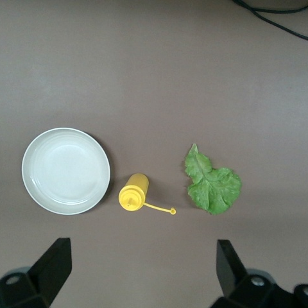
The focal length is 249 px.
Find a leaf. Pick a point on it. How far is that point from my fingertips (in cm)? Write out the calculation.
Where the fingertips would meet: pixel (146, 245), depth: about 16.4 cm
Leaf: pixel (213, 183), depth: about 56.5 cm
Ahead = object depth - fingertip depth = 56.5 - 16.4 = 40.1 cm
Right of the fingertips: about 12.7 cm
Down from the fingertips: about 0.4 cm
Straight-line distance = sqrt(ahead^2 + right^2 + down^2) = sqrt(40.1^2 + 12.7^2 + 0.4^2) = 42.1 cm
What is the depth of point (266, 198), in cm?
59.1
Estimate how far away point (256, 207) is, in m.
0.594
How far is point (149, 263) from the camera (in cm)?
60.9
